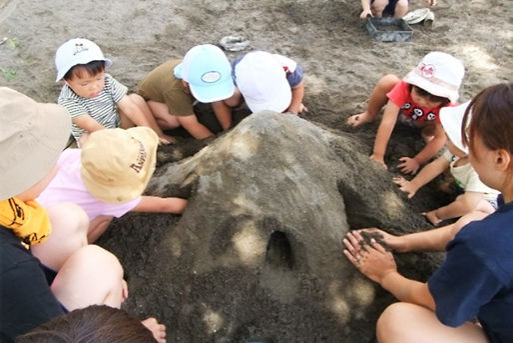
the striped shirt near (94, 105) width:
0.8 feet.
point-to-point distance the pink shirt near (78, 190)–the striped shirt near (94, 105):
2.4 feet.
